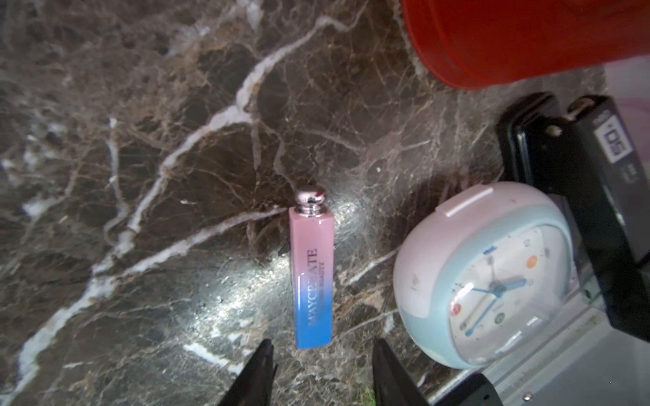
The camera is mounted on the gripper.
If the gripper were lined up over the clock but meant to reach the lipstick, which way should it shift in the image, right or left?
left
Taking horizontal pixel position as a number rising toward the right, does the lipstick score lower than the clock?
yes
